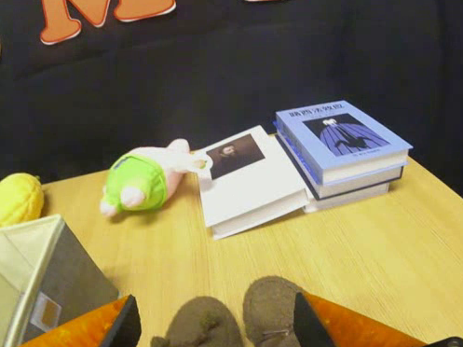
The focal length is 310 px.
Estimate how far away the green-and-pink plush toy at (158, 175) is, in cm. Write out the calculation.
Physical size ≈ 17.7 cm
Opposite edges: (104, 187), (208, 164)
Size in the image = √((208 − 104)² + (187 − 164)²) = 107 px
Depth = focal length × physical size ÷ size in the image = 310 × 17.7 ÷ 107 = 51.3 cm
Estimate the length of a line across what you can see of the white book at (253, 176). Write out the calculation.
Physical size ≈ 16.4 cm
Opposite edges: (200, 198), (291, 162)
Size in the image = √((291 − 200)² + (198 − 162)²) = 98 px
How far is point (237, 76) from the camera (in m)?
0.749
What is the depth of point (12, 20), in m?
0.592
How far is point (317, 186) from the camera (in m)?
0.440
